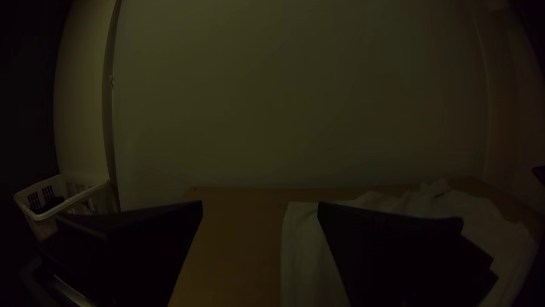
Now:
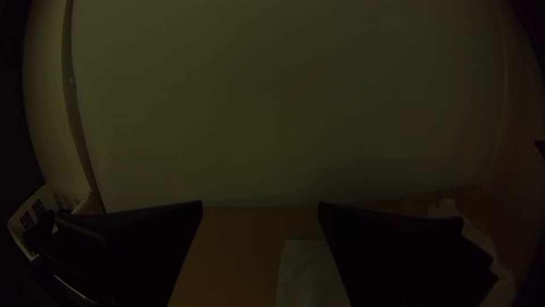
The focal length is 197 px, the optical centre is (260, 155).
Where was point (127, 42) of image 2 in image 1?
[170, 44]
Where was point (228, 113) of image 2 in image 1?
[244, 99]
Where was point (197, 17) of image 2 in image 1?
[225, 30]
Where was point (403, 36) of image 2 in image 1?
[376, 42]
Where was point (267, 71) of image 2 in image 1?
[274, 69]
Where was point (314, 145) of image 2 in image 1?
[311, 127]
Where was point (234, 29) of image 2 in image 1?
[251, 40]
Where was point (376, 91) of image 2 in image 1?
[358, 85]
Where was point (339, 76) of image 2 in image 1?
[327, 73]
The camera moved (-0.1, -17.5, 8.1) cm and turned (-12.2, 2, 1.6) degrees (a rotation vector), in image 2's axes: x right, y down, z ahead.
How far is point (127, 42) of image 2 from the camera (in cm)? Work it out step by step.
Same point in image 1: (170, 44)
Lens distortion: too large to triangulate
Depth ≈ 31.6 cm
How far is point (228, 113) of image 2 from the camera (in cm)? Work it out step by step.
Same point in image 1: (244, 99)
Lens distortion: small
Corrected for the turn = (244, 99) rotated by (12.2, -2, -1.6) degrees = (233, 50)
Parallax in y = 50 - 113 = -63 px
Pixels from centre = 50 - 155 = -105 px
Depth = (focal length × move down - pixels from centre × move ahead) / parallax = (197 × (-17.5) - (-105) × 8.1) / (-63) = (-3447.5 - (-850.5)) / (-63) = -2597 / (-63) = 41.2 cm
